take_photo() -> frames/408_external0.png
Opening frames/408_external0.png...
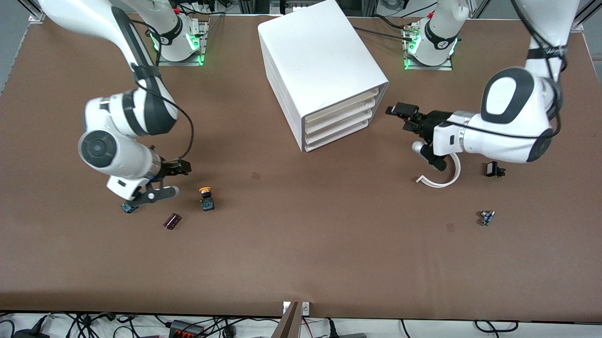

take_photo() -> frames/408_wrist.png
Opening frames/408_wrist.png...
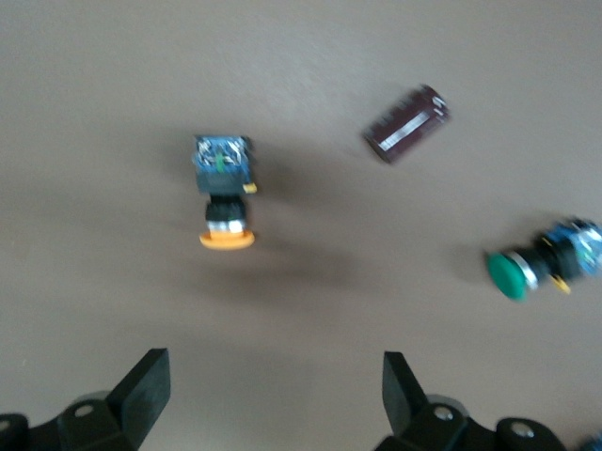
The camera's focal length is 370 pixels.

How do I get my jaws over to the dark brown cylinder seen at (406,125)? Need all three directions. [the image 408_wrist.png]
Right: 8.0 centimeters, then up: 11.7 centimeters, then forward: 9.0 centimeters
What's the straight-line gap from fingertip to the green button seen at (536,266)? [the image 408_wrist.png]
21.3 centimeters
